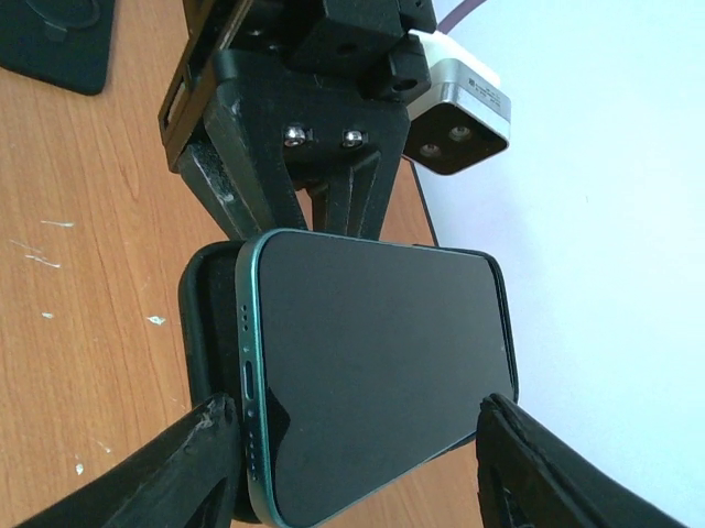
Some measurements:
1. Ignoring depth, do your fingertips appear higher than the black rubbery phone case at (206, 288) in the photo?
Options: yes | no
no
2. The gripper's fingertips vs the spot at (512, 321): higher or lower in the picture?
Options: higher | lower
lower
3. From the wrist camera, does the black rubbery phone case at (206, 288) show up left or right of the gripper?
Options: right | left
left
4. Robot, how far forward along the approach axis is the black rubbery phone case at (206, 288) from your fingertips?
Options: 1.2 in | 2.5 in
1.2 in
